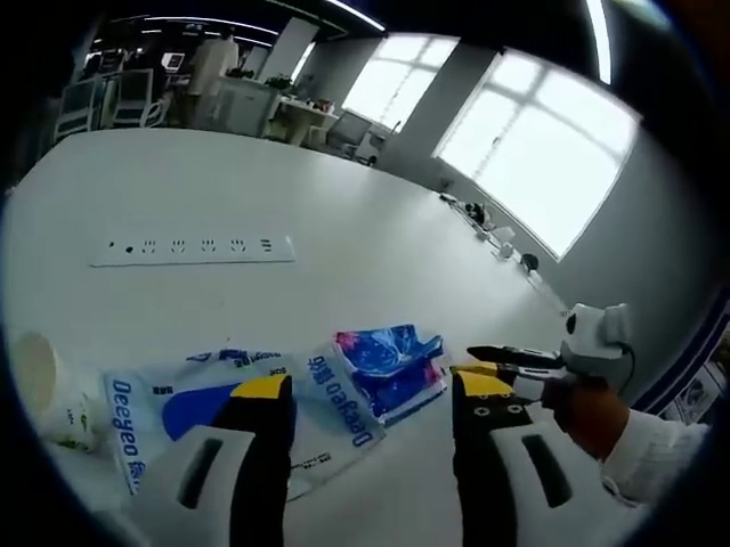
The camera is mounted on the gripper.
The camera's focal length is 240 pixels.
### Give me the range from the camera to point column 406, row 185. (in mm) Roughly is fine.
Around 1097 mm

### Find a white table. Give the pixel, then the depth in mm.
column 342, row 251, 394 mm

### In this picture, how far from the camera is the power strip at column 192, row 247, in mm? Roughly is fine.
Around 236 mm

